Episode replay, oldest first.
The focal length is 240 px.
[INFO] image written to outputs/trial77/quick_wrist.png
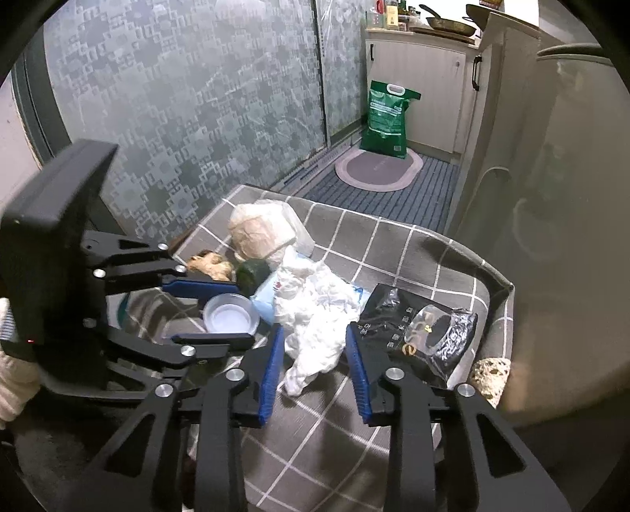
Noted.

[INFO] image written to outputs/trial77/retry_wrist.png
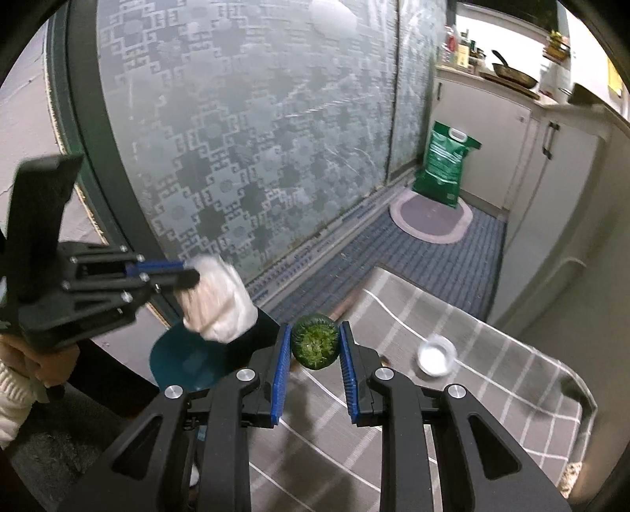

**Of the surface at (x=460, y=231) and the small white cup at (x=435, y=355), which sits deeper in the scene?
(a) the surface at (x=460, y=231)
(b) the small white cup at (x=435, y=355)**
a

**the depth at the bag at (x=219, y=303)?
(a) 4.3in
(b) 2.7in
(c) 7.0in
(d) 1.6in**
c

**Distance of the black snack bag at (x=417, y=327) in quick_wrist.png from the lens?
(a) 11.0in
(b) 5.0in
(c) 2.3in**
b

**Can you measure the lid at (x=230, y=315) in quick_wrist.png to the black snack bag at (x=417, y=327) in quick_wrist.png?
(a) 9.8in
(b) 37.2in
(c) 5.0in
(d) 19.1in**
c

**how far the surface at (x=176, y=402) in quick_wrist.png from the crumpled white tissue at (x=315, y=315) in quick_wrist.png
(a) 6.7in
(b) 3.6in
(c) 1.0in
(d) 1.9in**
b

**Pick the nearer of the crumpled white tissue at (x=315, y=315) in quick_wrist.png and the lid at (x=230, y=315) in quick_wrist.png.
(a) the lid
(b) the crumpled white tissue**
b

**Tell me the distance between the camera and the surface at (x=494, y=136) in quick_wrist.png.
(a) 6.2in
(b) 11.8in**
b

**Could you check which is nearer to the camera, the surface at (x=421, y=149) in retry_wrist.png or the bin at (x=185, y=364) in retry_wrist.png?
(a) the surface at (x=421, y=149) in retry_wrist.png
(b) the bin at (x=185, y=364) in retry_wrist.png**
b

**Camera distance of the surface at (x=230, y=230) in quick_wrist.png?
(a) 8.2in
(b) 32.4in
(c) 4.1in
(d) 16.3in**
a

